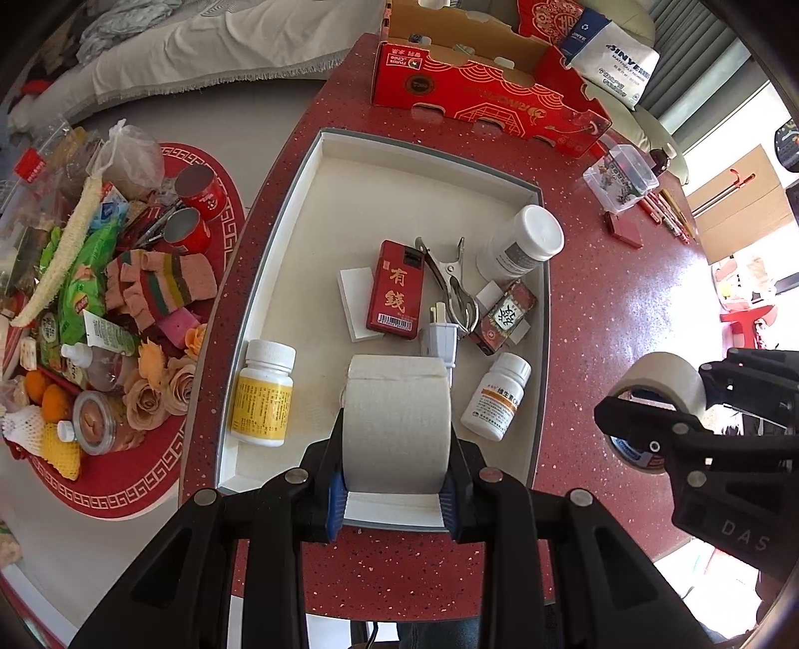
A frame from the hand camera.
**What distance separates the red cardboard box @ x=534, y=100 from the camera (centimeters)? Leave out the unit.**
23.6

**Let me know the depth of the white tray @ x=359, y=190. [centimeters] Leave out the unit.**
24.0

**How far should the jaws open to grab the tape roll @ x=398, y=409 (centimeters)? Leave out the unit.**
3.0

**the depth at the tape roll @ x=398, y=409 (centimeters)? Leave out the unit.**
8.3

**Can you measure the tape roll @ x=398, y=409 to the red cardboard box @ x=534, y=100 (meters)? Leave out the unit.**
0.362

